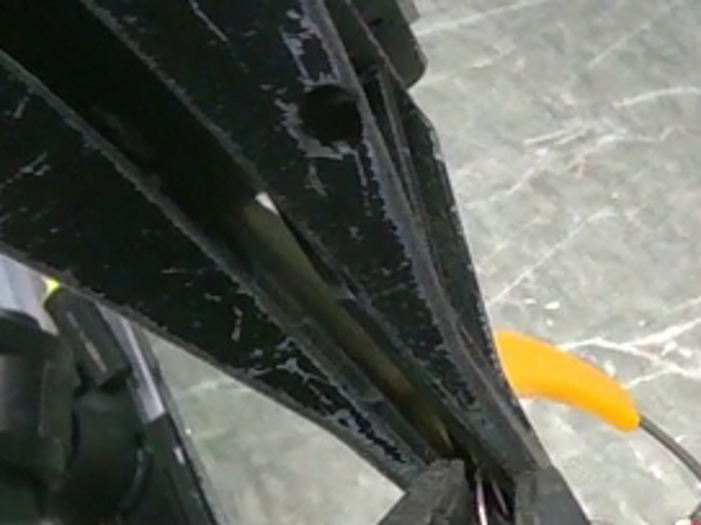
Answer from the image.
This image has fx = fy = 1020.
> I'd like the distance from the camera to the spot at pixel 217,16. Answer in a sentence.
The range from the camera to the spot at pixel 217,16 is 4.4 in.
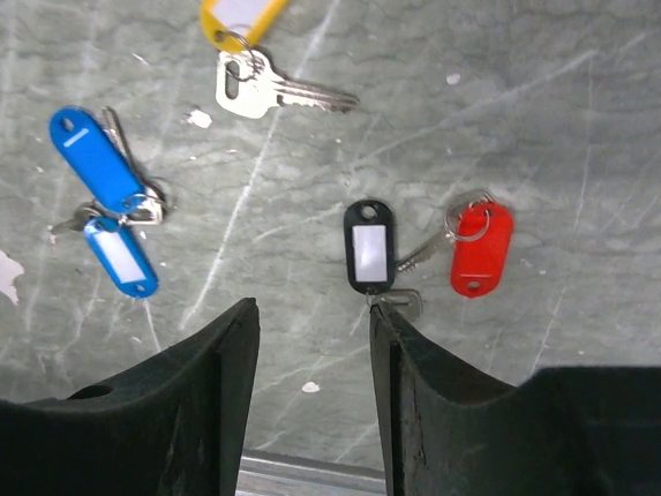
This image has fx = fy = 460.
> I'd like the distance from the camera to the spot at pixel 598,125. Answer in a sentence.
The range from the camera to the spot at pixel 598,125 is 6.5 in.
